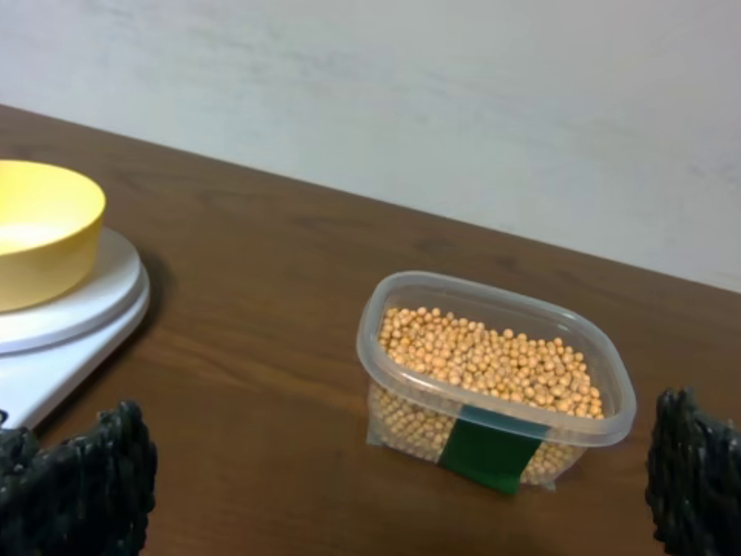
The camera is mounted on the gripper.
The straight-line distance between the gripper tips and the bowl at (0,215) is 35.3 centimeters.
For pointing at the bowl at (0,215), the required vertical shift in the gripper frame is down.
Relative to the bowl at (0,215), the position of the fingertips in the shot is lower.
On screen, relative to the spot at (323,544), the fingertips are higher.
